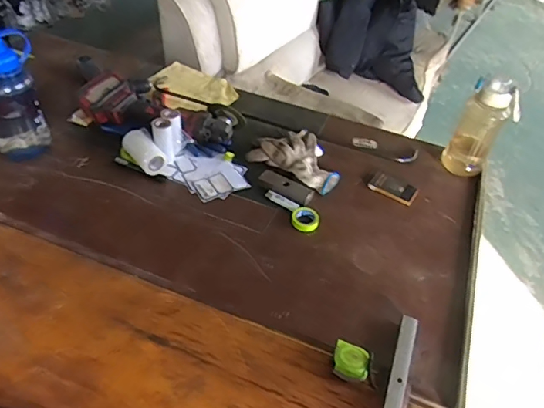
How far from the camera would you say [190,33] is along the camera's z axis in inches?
67.59

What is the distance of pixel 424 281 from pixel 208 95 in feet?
2.625

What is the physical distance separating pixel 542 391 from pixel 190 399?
4.499 feet

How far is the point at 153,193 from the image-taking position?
1.015 meters

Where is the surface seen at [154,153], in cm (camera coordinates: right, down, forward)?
(-25.4, -10.9, 100.5)

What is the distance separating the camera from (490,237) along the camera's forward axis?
2020 mm

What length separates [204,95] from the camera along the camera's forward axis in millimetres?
1331

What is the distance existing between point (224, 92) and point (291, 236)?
0.571 meters

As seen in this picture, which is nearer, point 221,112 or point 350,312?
point 350,312

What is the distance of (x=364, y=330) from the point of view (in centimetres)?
78.9

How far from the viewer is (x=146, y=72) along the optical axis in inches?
54.84

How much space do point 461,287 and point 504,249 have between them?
125.9 cm

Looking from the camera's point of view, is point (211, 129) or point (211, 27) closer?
point (211, 129)

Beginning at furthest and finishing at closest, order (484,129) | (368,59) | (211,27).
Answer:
(368,59)
(211,27)
(484,129)

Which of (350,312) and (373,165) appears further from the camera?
(373,165)

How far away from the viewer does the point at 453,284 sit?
897mm

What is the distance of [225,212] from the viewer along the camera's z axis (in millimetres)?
986

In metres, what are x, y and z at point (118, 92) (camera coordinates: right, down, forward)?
(-0.374, -0.271, 1.130)

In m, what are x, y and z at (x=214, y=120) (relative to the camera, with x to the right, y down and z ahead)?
(-0.140, -0.202, 1.125)

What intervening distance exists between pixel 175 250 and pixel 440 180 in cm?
63.5

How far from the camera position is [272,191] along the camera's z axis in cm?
102.5

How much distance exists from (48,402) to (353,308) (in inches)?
19.74

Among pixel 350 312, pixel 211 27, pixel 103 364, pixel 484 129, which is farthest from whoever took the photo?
pixel 211 27
